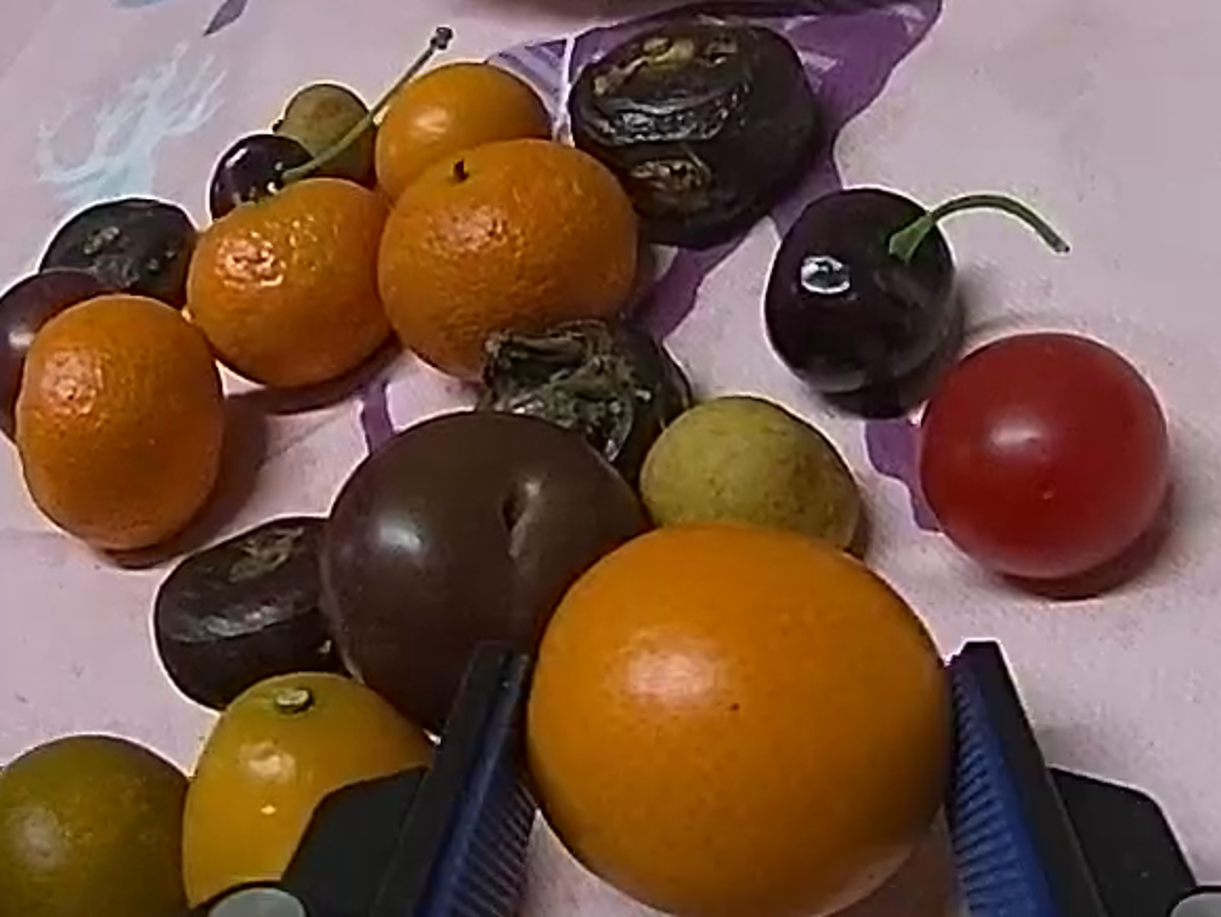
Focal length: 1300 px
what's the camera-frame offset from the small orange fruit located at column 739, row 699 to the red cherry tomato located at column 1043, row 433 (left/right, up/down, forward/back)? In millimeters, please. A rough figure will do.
33 millimetres right, 19 millimetres up and 38 millimetres forward
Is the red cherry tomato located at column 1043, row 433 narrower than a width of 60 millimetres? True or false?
true
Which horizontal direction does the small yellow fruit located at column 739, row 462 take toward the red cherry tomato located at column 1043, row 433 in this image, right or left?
right
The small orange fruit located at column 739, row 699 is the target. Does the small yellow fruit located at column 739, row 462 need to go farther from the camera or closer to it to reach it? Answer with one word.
closer
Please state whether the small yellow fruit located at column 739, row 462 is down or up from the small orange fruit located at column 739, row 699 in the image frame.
up
